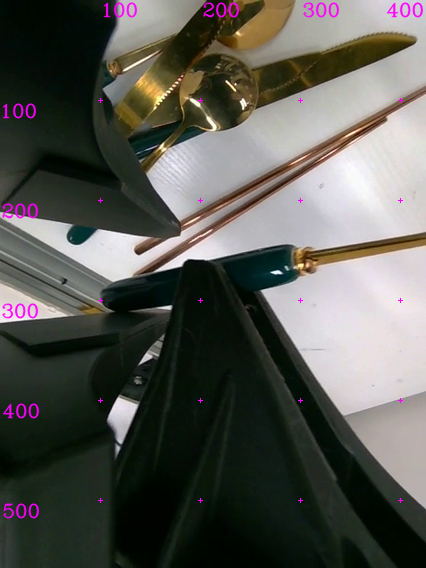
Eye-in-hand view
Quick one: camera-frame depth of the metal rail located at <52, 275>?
325 millimetres

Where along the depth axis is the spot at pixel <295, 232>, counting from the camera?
285 millimetres

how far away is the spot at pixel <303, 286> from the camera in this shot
335 millimetres

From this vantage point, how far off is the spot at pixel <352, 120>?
218 millimetres

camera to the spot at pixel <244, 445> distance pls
84 millimetres

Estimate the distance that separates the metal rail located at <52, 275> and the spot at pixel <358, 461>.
304 millimetres

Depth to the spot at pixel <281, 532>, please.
75 millimetres

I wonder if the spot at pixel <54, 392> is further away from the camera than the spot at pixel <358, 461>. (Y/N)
N

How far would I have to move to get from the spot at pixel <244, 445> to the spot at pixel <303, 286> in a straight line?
266 millimetres

